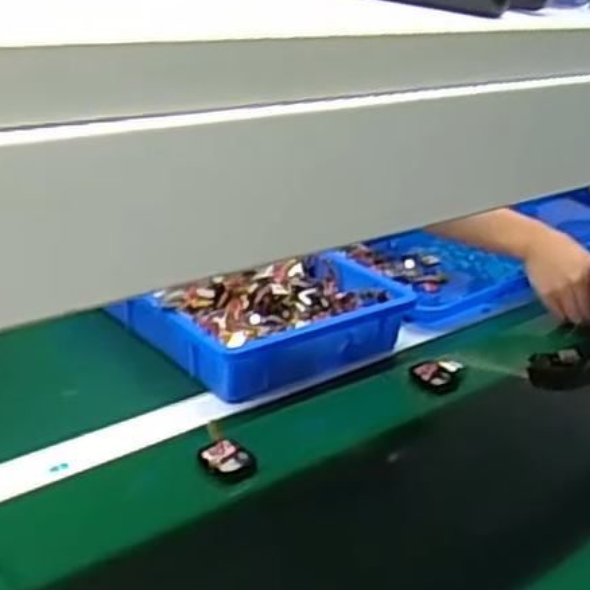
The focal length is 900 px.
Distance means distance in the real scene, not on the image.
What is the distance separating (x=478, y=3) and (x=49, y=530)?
1.726 feet

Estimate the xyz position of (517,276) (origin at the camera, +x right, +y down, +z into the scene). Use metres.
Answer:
(0.282, -0.023, 1.118)

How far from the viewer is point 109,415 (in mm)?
818

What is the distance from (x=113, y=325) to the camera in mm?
928

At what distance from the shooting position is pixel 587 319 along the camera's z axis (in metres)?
1.022

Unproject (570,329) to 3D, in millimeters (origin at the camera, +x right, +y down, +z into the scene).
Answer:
(321, 40, 1025)

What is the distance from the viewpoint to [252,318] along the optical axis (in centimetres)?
91.8

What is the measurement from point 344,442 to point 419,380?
0.146 meters

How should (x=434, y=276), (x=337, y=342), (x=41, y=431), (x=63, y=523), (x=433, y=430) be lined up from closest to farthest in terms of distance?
1. (x=63, y=523)
2. (x=41, y=431)
3. (x=337, y=342)
4. (x=434, y=276)
5. (x=433, y=430)

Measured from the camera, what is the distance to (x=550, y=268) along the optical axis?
1.001m

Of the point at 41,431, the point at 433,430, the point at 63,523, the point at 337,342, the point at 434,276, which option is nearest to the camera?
the point at 63,523

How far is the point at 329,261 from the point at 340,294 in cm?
4.0

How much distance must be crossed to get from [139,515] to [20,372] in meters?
0.213

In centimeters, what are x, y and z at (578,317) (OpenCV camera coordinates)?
(32.3, 2.6, 100.1)

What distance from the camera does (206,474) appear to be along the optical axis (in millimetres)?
742

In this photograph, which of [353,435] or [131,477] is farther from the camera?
[353,435]

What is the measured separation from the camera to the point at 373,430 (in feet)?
2.747

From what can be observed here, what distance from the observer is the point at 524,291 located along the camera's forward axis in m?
1.076

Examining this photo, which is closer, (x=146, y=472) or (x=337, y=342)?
(x=146, y=472)

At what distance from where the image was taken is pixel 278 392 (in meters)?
0.855

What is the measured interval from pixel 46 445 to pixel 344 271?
0.367 m

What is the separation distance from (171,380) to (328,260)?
23.5 centimetres

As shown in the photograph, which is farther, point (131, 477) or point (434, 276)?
point (434, 276)
